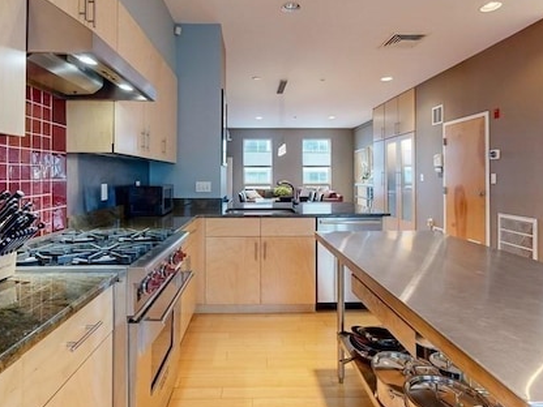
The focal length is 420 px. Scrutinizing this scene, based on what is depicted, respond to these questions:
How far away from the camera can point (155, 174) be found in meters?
3.98

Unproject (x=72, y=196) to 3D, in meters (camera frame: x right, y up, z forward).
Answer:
(-1.12, 0.05, 2.47)

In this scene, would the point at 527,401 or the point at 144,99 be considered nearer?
the point at 527,401

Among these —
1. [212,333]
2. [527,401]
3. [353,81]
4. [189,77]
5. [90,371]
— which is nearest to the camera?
[527,401]

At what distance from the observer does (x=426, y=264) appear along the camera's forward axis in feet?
5.27

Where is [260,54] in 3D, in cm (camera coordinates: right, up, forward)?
(-13, 177, 491)

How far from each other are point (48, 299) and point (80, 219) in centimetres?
147

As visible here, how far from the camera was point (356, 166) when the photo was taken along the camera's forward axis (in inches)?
470

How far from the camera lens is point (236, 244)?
3604 mm

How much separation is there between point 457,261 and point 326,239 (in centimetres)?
76

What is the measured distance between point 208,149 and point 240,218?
32.2 inches

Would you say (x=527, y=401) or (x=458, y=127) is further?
(x=458, y=127)

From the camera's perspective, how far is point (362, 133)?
11.4 meters

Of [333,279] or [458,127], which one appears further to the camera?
[458,127]

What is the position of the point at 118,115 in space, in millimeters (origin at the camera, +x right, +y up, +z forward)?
(-835, 486, 2339)

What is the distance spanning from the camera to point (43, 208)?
215cm

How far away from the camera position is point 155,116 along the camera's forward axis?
10.3 ft

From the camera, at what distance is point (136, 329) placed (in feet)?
5.14

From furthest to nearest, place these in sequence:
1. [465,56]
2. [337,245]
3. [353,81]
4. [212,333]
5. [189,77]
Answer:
[353,81]
[465,56]
[189,77]
[212,333]
[337,245]

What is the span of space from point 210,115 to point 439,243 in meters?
2.53

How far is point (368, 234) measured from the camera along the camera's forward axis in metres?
2.44

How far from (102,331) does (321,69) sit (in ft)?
16.2

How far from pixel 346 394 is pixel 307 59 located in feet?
13.1
